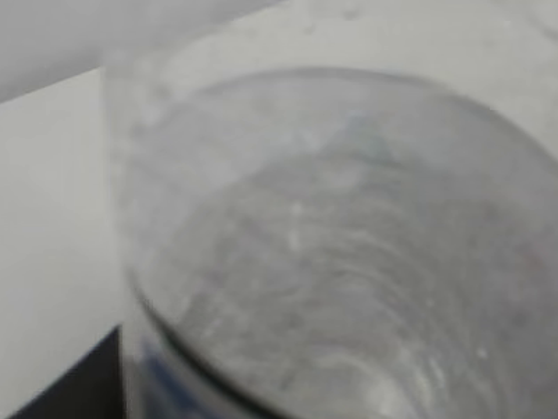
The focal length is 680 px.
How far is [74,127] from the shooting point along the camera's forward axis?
1.113 feet

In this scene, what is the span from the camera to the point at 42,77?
38.2cm

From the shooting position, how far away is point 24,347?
23.0cm

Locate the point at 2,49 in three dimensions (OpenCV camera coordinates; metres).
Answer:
(-0.143, -0.083, 0.358)

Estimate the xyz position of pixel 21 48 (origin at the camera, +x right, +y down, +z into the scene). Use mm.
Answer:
(-136, -86, 365)

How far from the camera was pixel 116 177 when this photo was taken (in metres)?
0.303

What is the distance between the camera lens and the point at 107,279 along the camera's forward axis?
0.833 ft

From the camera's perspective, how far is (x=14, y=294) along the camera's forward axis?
25.0cm

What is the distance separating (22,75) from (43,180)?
0.319 feet

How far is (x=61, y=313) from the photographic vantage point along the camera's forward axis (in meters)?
0.241

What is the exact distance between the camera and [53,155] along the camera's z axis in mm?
321

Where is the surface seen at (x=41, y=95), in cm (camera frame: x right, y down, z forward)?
(-12.5, -6.0, 36.4)

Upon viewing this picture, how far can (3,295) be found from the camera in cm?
24.9
